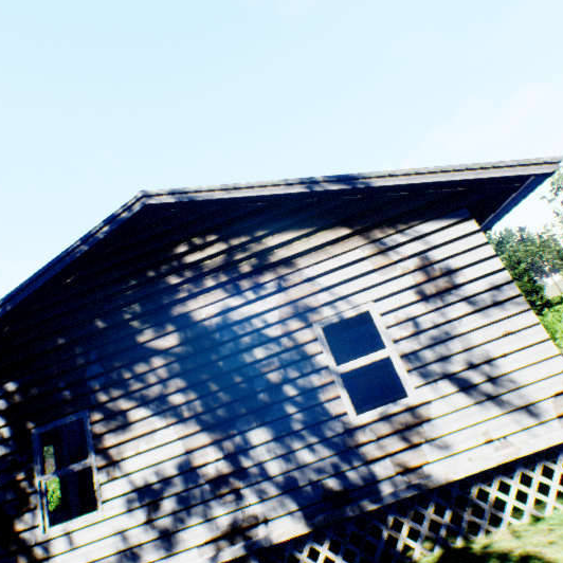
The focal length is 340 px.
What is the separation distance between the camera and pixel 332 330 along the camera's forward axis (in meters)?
13.4

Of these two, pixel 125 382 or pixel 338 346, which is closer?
pixel 125 382

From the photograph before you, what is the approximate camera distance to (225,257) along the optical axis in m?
6.03

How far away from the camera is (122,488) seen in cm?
519

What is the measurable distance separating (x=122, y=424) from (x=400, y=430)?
430 cm

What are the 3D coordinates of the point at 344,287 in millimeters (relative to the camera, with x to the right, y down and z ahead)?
(1026, 85, 5667)

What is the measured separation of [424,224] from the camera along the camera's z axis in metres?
5.81

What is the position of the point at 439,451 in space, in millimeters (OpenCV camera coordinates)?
(2179, 2345, 4915)

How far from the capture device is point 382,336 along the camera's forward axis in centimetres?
540

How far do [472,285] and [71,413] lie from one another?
6842mm

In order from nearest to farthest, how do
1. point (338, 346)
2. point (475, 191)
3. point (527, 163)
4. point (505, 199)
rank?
point (527, 163) < point (475, 191) < point (505, 199) < point (338, 346)

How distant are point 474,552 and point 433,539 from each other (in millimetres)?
704

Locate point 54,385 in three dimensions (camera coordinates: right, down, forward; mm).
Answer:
(-3932, 1794, 5729)

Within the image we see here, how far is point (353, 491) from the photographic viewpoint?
16.0ft

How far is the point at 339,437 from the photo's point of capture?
508cm

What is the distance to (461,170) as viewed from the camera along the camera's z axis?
540cm

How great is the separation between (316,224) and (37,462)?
6.07 metres

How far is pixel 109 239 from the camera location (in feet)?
20.2

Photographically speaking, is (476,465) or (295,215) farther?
(295,215)

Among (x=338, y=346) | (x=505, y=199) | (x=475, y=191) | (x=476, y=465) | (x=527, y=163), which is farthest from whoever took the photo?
(x=338, y=346)

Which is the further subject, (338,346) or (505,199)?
(338,346)

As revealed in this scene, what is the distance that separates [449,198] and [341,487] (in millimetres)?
4858

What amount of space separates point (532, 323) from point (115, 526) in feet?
22.6
